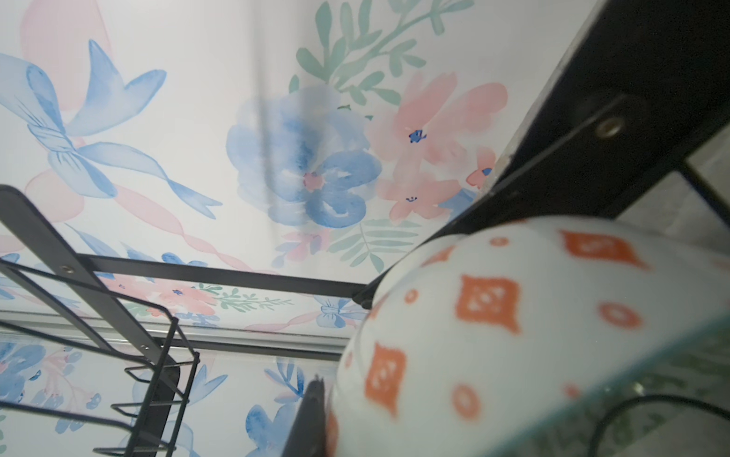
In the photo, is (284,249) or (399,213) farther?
(284,249)

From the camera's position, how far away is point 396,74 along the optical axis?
0.212 metres

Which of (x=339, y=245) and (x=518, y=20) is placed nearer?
(x=518, y=20)

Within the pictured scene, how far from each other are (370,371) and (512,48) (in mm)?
208

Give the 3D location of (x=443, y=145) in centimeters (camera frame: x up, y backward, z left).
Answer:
(6.2, -25.5, -6.0)

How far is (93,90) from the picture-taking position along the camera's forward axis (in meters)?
0.216

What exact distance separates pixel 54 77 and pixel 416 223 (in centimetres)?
32.1

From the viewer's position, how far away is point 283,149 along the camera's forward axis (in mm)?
259

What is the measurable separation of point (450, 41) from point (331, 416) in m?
0.203

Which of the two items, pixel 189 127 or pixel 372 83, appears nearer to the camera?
pixel 372 83

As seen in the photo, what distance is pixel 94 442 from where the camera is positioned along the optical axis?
1.501 ft

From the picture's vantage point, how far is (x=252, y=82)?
214mm

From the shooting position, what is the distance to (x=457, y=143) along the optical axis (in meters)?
0.254

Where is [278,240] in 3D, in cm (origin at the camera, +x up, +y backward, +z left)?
(-1.2, -35.7, 10.2)

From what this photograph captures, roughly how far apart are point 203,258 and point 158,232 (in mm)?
61

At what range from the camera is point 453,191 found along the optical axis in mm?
295

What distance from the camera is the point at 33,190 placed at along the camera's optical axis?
0.963 feet

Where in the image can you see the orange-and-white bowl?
(517, 327)
